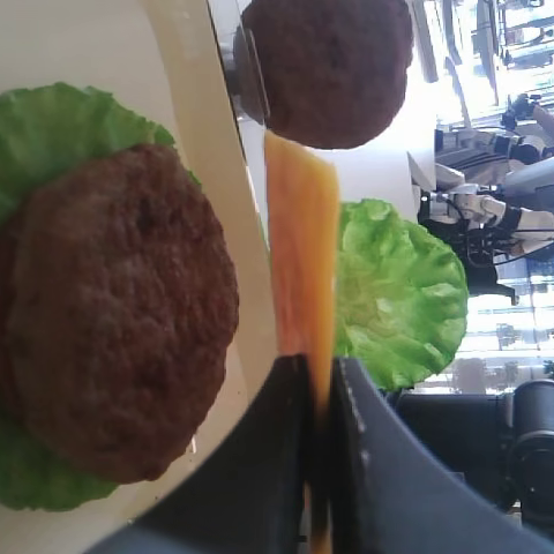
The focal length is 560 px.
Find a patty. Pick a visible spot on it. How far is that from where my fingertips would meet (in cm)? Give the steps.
Where the fingertips would meet: pixel (317, 382), depth ≈ 12.1 cm
Patty: pixel (112, 302), depth ≈ 14.0 cm
Forward = object depth − fingertip depth = 14.0 − 12.1 = 1.9 cm
Right of the fingertips ≈ -5.0 cm
Down from the fingertips ≈ -1.6 cm
Total distance = √(forward² + right² + down²) = √(1.9² + (-5.0)² + (-1.6)²) = 5.6 cm
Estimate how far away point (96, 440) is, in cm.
13.3
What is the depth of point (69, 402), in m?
0.125
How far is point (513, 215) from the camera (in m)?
1.268
